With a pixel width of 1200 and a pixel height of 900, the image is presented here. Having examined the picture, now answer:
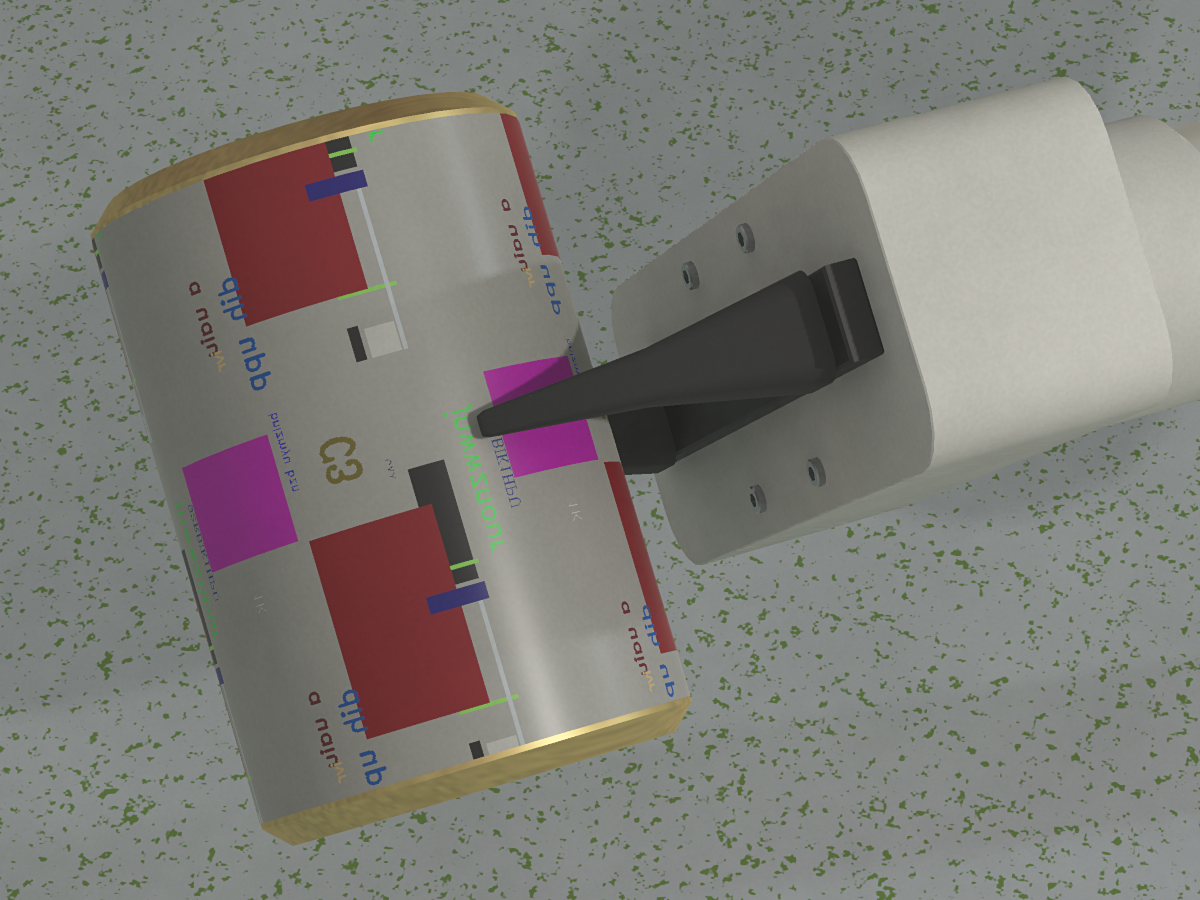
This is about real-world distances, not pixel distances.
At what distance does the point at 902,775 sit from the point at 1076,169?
0.359m

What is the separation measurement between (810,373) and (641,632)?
52 mm

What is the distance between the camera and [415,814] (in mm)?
958

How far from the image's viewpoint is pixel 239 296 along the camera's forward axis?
2.068 ft

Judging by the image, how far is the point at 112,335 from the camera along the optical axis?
1.076 metres

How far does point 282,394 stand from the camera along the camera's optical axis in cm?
62.8

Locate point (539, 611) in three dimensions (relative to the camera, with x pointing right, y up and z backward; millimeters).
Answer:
(-10, -25, -628)

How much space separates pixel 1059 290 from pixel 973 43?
53.0 cm

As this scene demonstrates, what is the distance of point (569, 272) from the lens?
108.2 cm

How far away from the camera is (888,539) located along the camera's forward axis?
100.9 centimetres

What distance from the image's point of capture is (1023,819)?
0.946m

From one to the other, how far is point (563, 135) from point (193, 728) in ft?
0.750

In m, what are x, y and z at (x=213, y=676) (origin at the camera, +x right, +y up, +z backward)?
(-0.096, -0.056, -0.991)

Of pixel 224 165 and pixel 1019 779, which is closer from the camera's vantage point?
pixel 224 165

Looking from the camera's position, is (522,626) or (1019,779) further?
(1019,779)

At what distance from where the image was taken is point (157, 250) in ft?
2.092

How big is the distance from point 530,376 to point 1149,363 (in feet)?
0.322

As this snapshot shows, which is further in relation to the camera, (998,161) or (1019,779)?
(1019,779)

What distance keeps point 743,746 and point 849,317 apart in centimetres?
35.9

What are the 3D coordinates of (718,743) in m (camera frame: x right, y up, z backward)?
(0.029, -0.071, -0.967)

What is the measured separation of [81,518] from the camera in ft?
3.380
